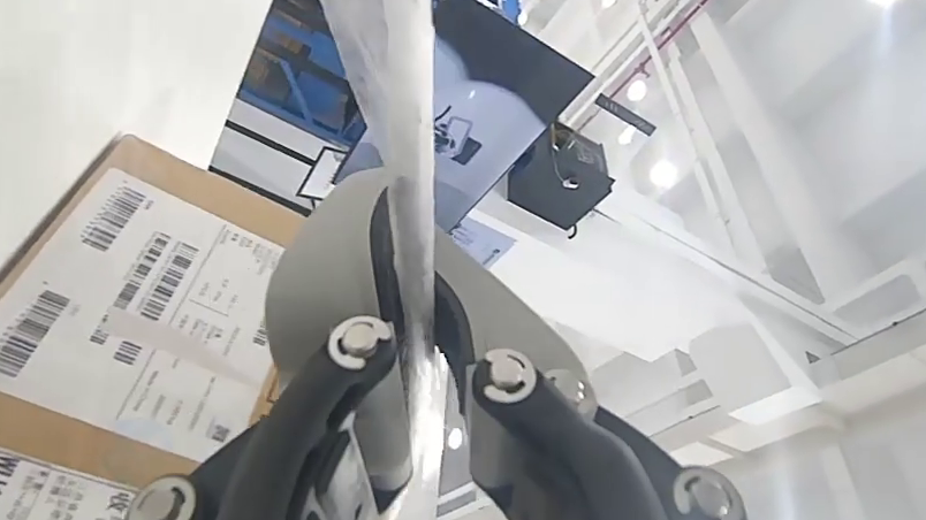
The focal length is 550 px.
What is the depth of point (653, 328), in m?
5.006
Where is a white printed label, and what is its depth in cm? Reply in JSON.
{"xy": [130, 327], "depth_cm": 20.3}
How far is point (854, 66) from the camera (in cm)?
421.3
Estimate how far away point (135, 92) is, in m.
0.236
